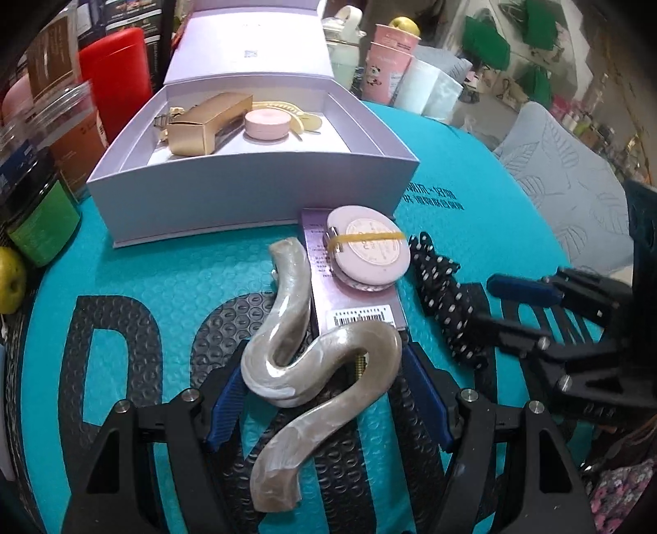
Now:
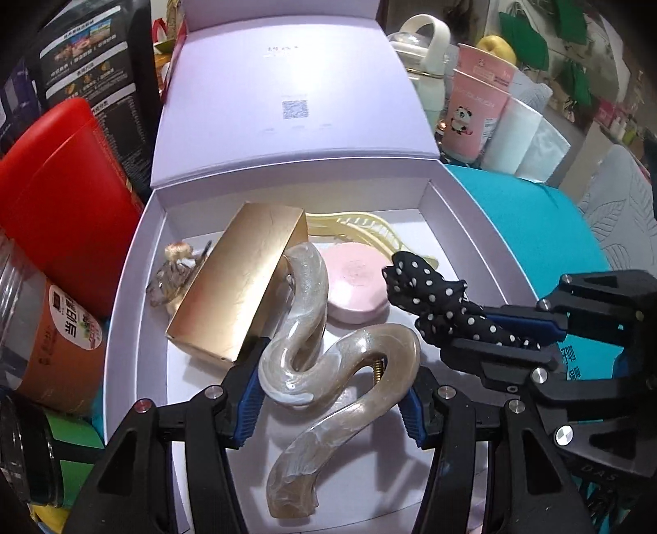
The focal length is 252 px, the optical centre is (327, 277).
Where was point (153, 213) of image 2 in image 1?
[161, 95]
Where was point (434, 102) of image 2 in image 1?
[347, 59]
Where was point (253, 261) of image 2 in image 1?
[216, 103]
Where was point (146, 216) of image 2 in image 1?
[157, 96]
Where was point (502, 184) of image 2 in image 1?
[402, 114]
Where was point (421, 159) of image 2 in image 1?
[320, 78]
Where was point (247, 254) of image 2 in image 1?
[213, 102]
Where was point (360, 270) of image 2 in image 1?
[271, 115]
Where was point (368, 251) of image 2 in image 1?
[279, 111]
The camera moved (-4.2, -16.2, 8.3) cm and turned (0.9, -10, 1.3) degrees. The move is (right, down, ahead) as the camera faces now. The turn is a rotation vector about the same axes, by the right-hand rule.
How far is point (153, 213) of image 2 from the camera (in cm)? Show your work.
Same point in image 1: (161, 95)
Lens distortion: too large to triangulate
Estimated depth ≈ 13.8 cm
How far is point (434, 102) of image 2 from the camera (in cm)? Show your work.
Same point in image 1: (347, 59)
Lens distortion: too large to triangulate
Estimated depth ≈ 21.7 cm
